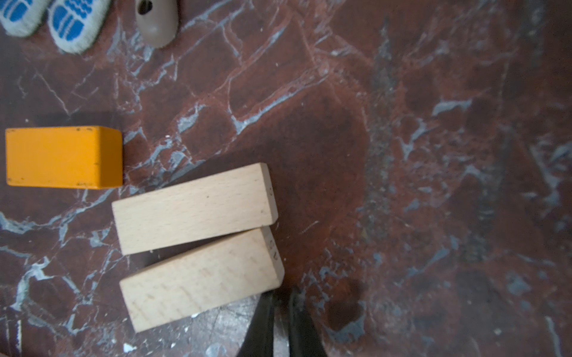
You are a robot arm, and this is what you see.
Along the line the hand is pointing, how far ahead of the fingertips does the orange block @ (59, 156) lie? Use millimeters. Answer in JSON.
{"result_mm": 34}
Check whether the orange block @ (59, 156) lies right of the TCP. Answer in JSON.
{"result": false}
